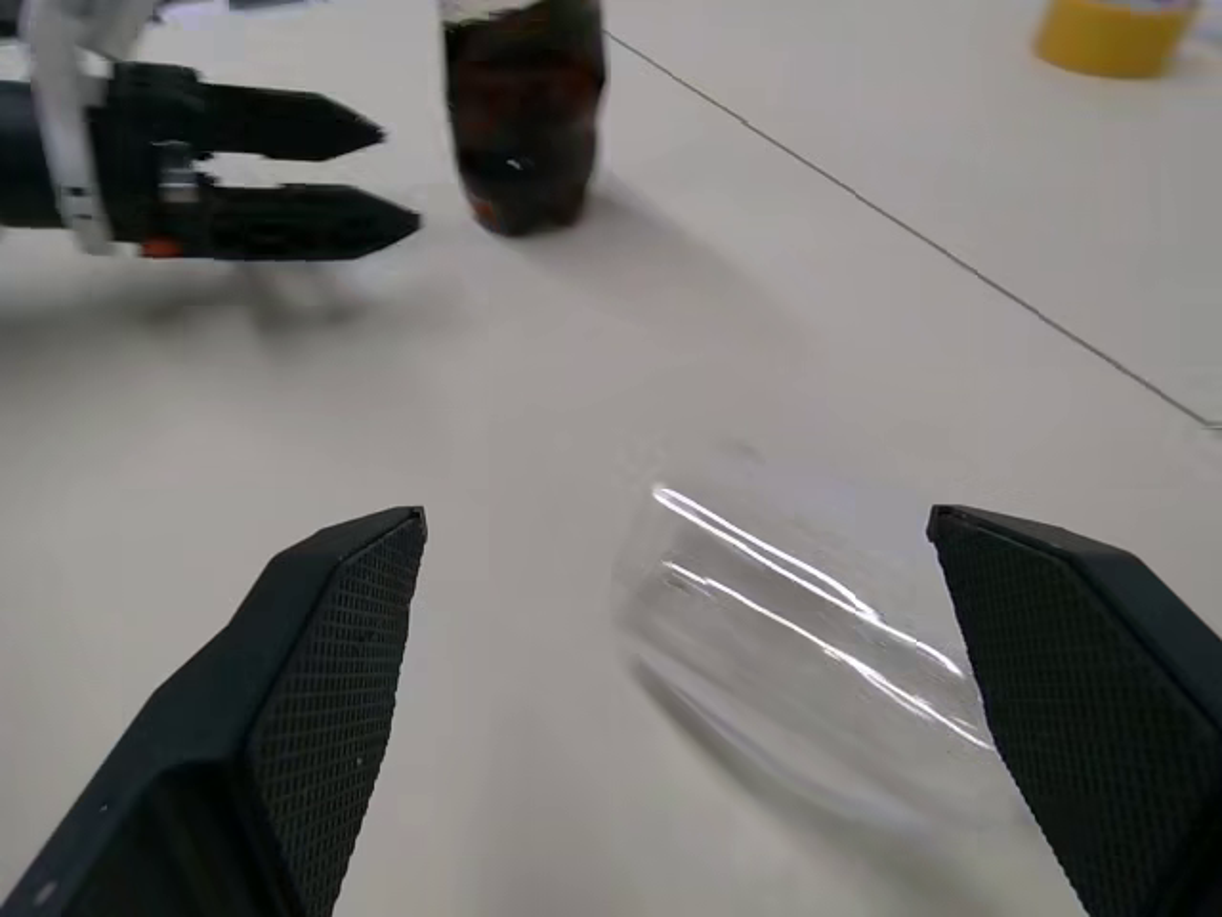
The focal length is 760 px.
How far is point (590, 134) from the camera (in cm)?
33.2
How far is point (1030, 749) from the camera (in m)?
0.079
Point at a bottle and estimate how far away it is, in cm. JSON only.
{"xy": [524, 58], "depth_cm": 29.3}
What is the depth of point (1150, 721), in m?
0.062
